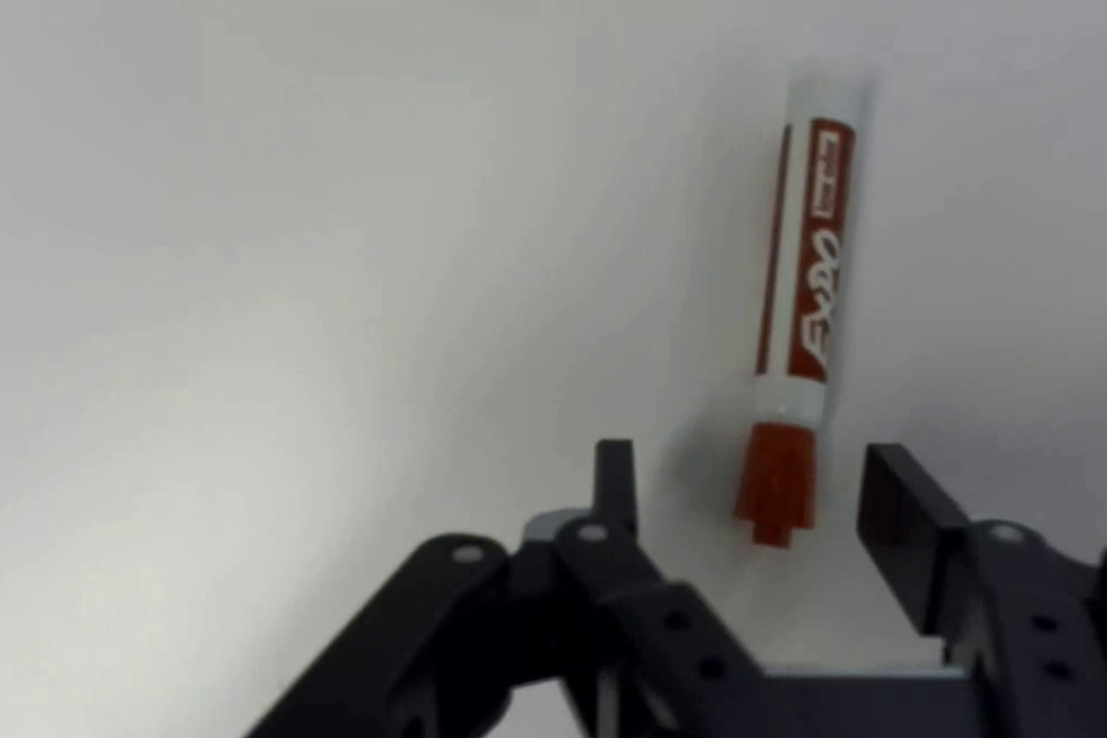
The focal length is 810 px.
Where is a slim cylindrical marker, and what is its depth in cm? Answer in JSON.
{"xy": [815, 150], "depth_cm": 20.2}
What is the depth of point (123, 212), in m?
0.204
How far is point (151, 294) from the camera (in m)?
0.201
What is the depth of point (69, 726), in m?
0.185
